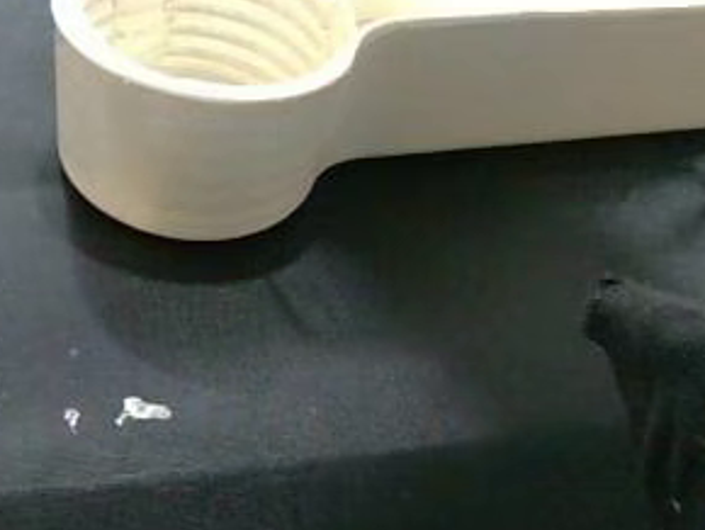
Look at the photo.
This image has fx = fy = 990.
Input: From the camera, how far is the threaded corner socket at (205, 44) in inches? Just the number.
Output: 7.9
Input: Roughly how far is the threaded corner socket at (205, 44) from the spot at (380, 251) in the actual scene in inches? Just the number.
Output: 2.2
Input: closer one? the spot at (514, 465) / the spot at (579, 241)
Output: spot at (514, 465)
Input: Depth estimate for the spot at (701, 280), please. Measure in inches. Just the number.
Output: 8.7
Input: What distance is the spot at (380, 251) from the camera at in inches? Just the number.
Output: 8.1
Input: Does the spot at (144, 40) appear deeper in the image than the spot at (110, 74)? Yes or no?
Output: Yes.
